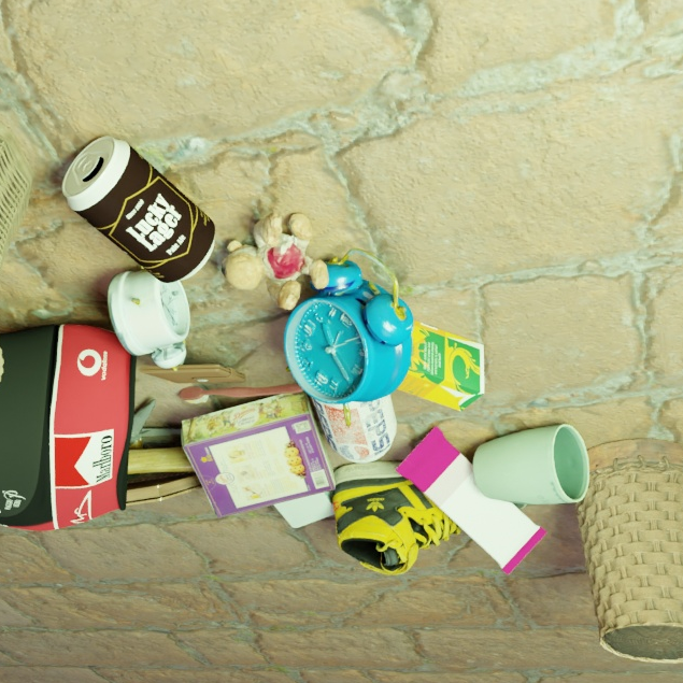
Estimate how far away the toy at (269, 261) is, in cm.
87.7
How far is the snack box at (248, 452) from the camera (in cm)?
112.7
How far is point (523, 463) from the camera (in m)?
1.059
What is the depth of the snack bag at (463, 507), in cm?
114.6
